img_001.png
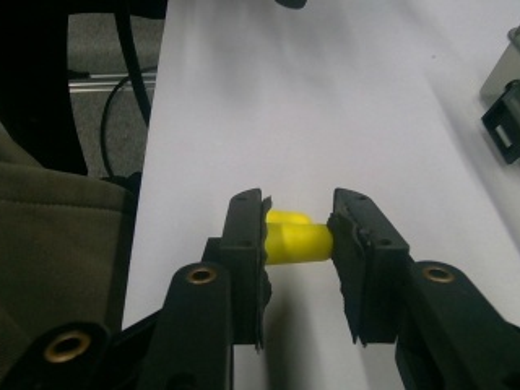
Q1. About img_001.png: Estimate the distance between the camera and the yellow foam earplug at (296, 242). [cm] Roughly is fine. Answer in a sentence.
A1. The estimated depth of the yellow foam earplug at (296, 242) from the camera is 10 cm.

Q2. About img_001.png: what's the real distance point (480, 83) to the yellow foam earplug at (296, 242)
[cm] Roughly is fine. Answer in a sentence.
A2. The segment joining point (480, 83) and the yellow foam earplug at (296, 242) has a length of 16 cm.

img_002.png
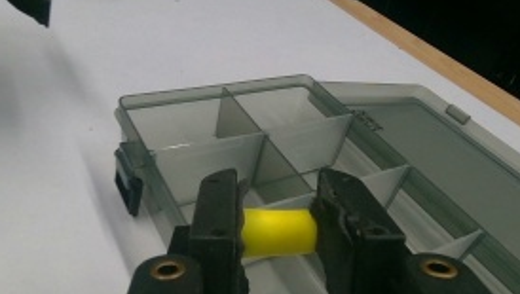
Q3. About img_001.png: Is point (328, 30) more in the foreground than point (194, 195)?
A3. No

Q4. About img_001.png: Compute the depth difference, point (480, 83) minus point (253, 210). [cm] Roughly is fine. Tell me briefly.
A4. The extra depth of point (480, 83) over point (253, 210) is 10 cm.

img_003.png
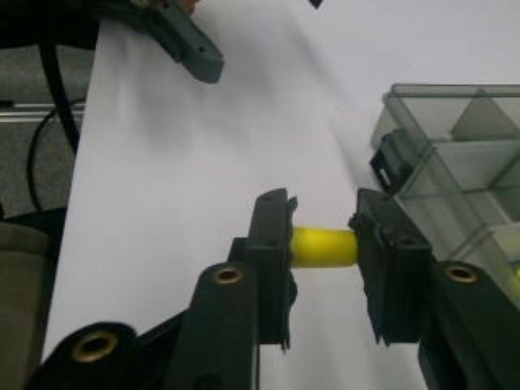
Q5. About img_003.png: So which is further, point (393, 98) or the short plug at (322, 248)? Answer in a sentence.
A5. Of point (393, 98) and the short plug at (322, 248), the camera is farther from point (393, 98).

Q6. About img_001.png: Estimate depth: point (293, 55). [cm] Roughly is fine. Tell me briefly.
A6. In camera coordinates, point (293, 55) has a depth of 20 cm.

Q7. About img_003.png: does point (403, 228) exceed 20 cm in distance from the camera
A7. No

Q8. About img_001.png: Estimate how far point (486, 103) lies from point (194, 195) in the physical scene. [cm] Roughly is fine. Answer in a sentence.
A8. A straight line from point (194, 195) to point (486, 103) would be 16 cm long.

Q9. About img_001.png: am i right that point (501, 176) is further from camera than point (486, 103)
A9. No

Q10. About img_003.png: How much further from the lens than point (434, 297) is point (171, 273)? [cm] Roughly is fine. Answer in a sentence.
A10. The depth of point (171, 273) exceeds that of point (434, 297) by 9 cm.

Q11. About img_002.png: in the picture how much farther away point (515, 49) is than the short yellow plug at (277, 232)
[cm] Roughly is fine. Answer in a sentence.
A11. Behind the short yellow plug at (277, 232), at a greater camera distance, sits point (515, 49), by 136 cm.

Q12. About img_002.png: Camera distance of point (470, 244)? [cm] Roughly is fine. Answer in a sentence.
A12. From where the picture was taken, point (470, 244) is about 19 cm away.

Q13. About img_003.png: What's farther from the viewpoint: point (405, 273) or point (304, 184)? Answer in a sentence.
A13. Of point (405, 273) and point (304, 184), the more remote from the camera is point (304, 184).

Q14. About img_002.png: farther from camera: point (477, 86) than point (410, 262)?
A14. Yes

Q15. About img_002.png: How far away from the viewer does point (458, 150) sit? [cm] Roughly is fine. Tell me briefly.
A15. Point (458, 150) sits 32 cm from the camera.

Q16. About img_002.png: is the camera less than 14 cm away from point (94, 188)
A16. No

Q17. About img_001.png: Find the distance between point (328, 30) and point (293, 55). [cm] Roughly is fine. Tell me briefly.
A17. Point (328, 30) and point (293, 55) sit about 4 cm from each other.

